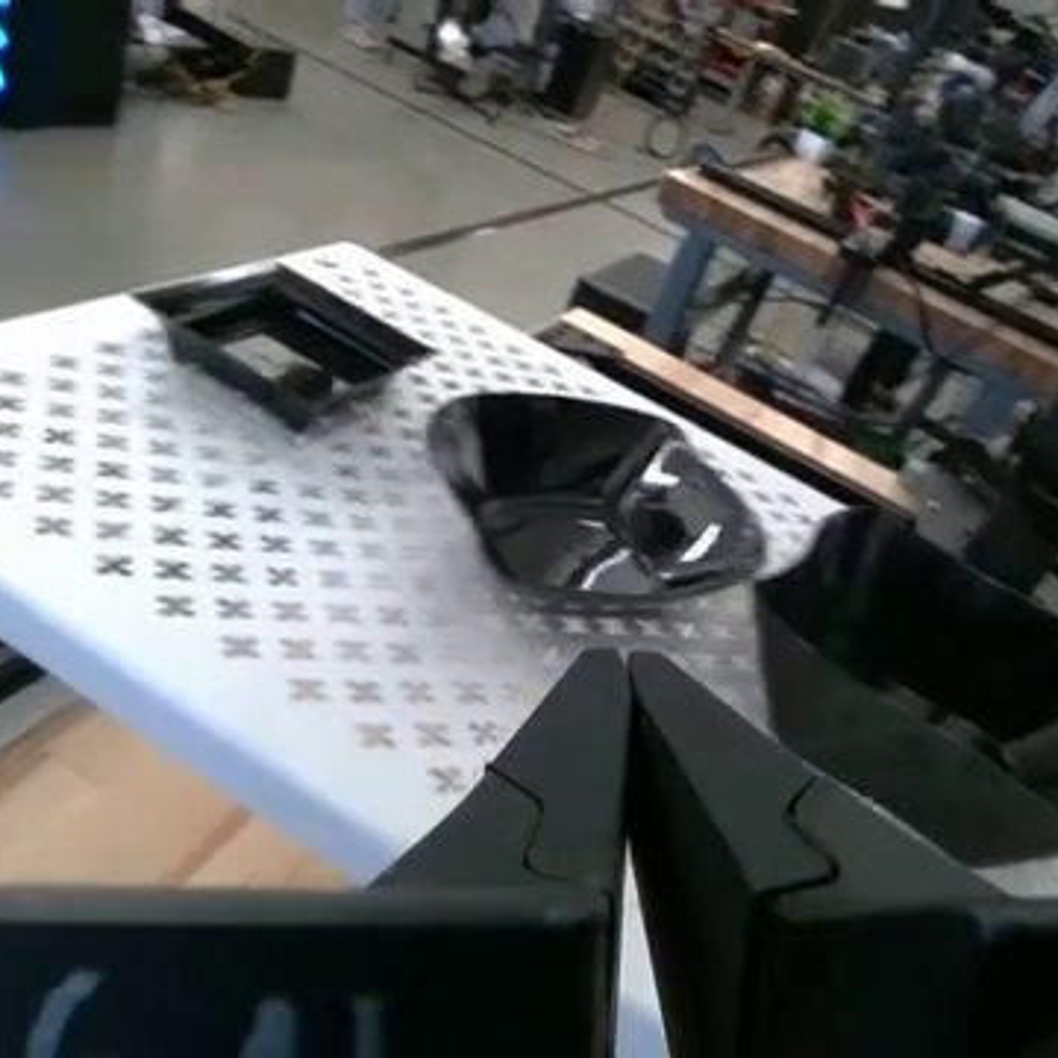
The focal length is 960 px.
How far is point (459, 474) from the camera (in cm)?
24.0
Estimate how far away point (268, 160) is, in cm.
364.2
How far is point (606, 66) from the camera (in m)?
5.56
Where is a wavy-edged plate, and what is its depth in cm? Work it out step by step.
Location: (589, 506)
Edge pixels: (459, 501), (742, 501)
Size in pixels = 742 - 459 = 283 px
True size ~ 7.7 cm
Depth = focal length * true size / size in pixels = 960 * 7.7 / 283 = 26.1 cm
